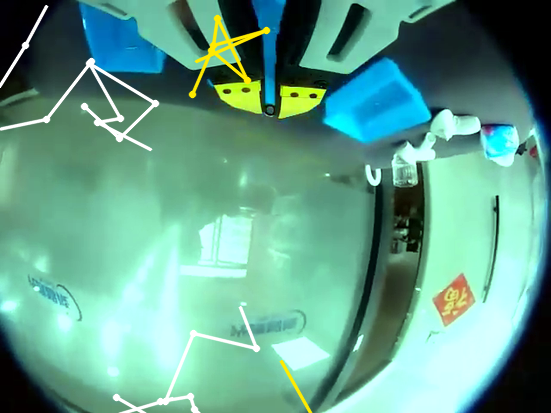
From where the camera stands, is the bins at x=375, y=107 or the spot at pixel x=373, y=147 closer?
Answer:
the bins at x=375, y=107
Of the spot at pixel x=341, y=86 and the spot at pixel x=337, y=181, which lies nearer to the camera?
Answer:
the spot at pixel x=341, y=86
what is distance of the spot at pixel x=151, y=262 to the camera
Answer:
about 319 mm
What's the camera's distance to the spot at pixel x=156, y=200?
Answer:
about 338 mm
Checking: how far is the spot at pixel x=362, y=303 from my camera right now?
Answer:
about 570 mm
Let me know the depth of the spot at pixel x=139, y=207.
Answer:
about 320 mm
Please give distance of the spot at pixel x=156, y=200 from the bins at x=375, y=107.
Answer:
about 475 mm
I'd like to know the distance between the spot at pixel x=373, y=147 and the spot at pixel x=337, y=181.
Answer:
about 173 mm
